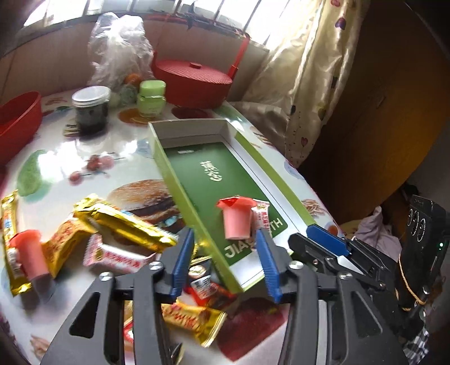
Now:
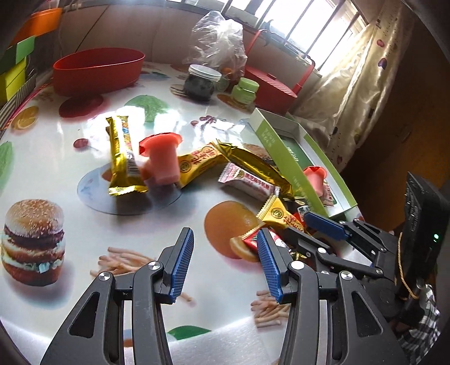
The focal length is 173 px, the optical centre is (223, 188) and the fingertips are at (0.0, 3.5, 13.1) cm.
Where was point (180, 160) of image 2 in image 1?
[46, 247]
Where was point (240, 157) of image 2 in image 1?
[108, 221]
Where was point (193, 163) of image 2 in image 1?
[54, 250]
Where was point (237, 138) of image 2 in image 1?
[126, 175]
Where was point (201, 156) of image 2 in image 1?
[59, 240]
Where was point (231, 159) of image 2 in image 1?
[98, 228]
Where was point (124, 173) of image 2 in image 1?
[12, 275]
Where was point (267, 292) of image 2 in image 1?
out of view
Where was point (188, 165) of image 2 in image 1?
[52, 253]
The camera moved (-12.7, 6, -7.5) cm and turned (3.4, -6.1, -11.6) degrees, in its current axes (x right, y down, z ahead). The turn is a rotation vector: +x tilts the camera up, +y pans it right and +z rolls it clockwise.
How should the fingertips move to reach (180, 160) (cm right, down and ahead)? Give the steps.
Same point in image 1: (46, 247)
Lens distortion: too large to triangulate
Estimated depth ≈ 18.3 cm
Right of the camera = (x - centre x) * depth / focal length = (180 - 223) * 18.3 / 173 = -4.5 cm
Down from the camera = (y - centre y) * depth / focal length = (160 - 188) * 18.3 / 173 = -3.0 cm
Offset = (right, down, depth) - fingertips = (-4.5, -3.0, 18.3) - (0.0, 3.5, 13.1) = (-4.5, -6.5, 5.2) cm
Between the fingers? no
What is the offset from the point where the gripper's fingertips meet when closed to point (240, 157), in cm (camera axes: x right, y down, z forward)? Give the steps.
Same point in image 1: (108, 221)
Lens distortion: too large to triangulate
Estimated depth ≈ 22.6 cm
Right of the camera ≈ 2.3 cm
Down from the camera ≈ -4.2 cm
Offset = (right, down, depth) - fingertips = (2.3, -4.2, 22.6) - (0.0, 3.5, 13.1) = (2.3, -7.7, 9.5) cm
Between the fingers? no
